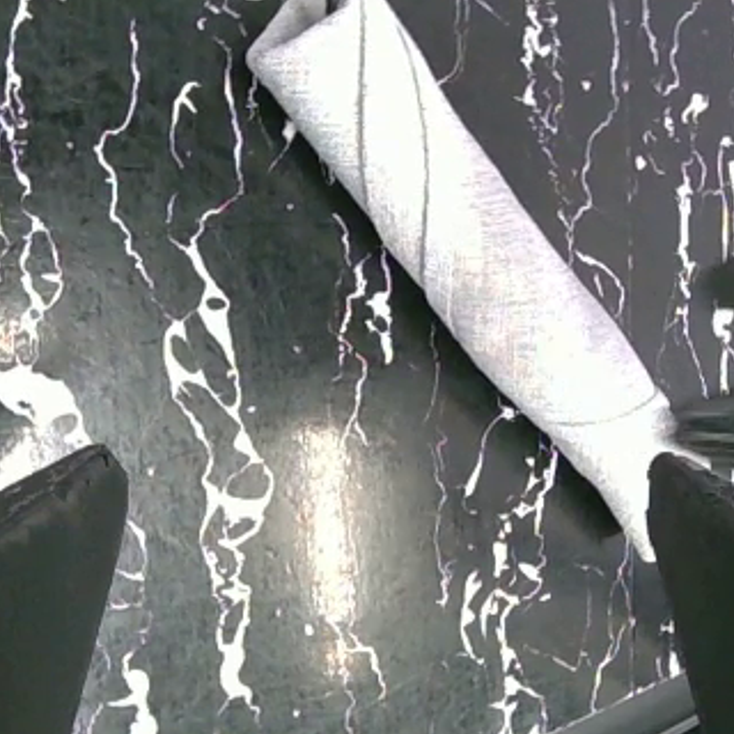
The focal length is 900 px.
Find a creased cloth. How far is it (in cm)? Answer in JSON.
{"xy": [336, 56], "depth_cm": 27.7}
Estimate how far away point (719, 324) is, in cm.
46.4
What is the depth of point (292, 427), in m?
0.312
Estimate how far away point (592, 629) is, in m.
0.412
